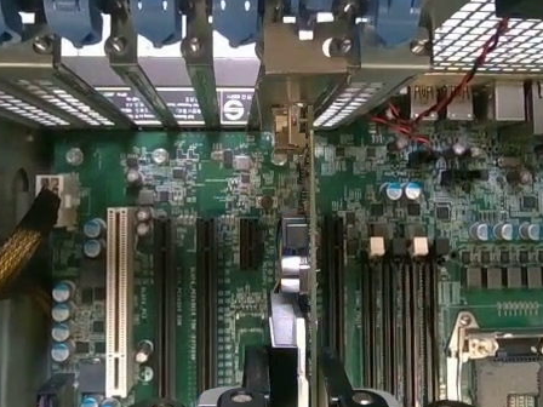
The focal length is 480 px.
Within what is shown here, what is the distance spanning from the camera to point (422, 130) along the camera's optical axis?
241 millimetres

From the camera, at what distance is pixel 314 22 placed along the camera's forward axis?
0.127 meters

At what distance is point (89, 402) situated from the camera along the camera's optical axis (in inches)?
8.74

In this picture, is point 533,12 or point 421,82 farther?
point 421,82

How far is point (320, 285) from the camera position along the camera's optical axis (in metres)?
0.236

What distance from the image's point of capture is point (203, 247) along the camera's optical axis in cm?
23.1

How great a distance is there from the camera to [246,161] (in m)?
0.236

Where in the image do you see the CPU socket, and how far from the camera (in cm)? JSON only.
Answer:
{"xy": [515, 366], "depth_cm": 24.4}

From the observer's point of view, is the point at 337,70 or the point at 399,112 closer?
the point at 337,70

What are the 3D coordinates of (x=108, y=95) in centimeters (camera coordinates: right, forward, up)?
(-5.7, 16.3, 3.8)

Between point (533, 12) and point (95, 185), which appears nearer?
point (533, 12)

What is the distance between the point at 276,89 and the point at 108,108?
0.077 m

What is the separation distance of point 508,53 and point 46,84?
0.167 m

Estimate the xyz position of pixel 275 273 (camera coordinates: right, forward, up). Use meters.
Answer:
(0.002, 0.235, -0.034)

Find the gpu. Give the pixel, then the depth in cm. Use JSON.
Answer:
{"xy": [291, 269], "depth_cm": 13.9}

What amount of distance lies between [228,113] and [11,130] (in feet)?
0.307

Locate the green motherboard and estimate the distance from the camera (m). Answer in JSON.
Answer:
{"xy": [230, 196], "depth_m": 0.236}

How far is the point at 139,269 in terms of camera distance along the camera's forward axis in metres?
0.229

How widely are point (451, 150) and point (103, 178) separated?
0.171 m

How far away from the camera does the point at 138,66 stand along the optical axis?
0.131 meters
